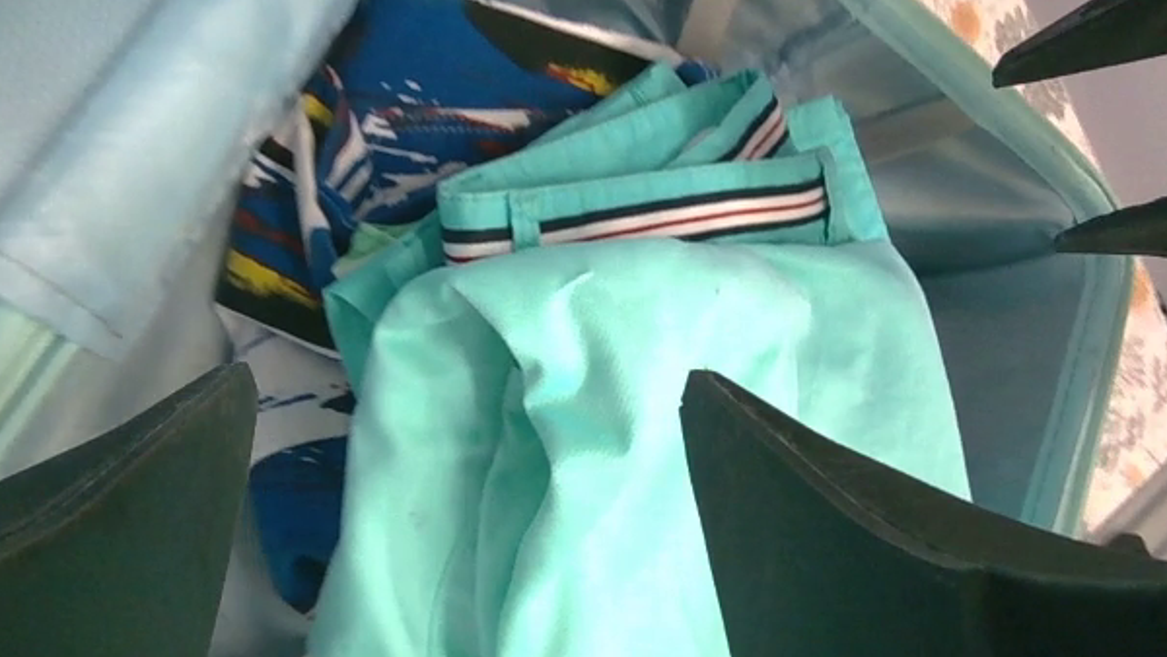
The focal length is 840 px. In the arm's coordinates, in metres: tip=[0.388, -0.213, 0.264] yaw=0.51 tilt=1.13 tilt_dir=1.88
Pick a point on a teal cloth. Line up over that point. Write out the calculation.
Teal cloth: at (518, 611)
Spot straight below the gripper: (288, 425)
Offset right in the image ≈ 0.059 m
Offset up in the image ≈ -0.060 m
Image right, in the arm's axes = (cos(yaw), sin(yaw)) = (cos(0.51), sin(0.51)) = (0.873, 0.488)
Image up, in the arm's axes = (-sin(yaw), cos(yaw)) = (-0.488, 0.873)
Move = offset right × image right + offset up × image up = 0.059 × (0.873, 0.488) + (-0.060) × (-0.488, 0.873) = (0.081, -0.024) m
Target = tip + move = (0.388, -0.213) + (0.081, -0.024) = (0.469, -0.237) m
Length of the move = √(0.081² + (-0.024)²) = 0.084 m
Already lined up (within 0.02 m)? 0.084 ≥ 0.02, so no
